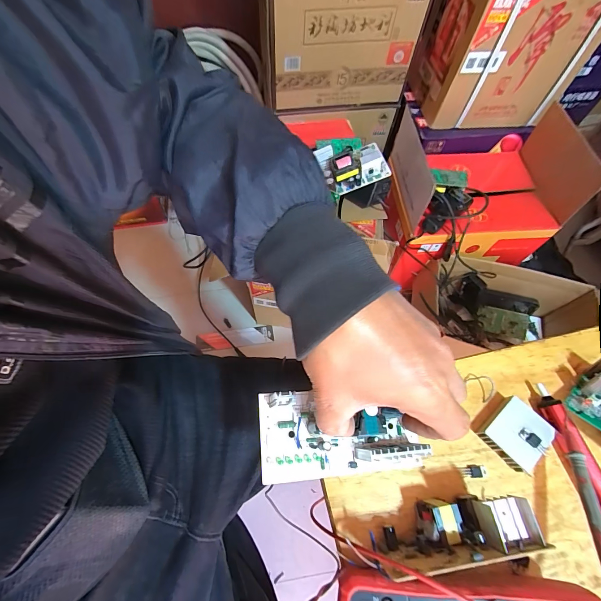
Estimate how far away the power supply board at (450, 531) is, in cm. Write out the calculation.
Edge pixels: (372, 549), (535, 516)
True size ≈ 13.3 cm
Apparent size = √((535 − 372)² + (549 − 516)²) = 166 px
Focal length ≈ 310 px
Depth = focal length × true size ÷ apparent size = 310 × 13.3 ÷ 166 = 24.8 cm
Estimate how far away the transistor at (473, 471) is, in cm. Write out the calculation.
Edge pixels: (458, 470), (486, 470)
True size ≈ 2.6 cm
Apparent size = 486 − 458 = 28 px
Depth = focal length × true size ÷ apparent size = 310 × 2.6 ÷ 28 = 28.8 cm
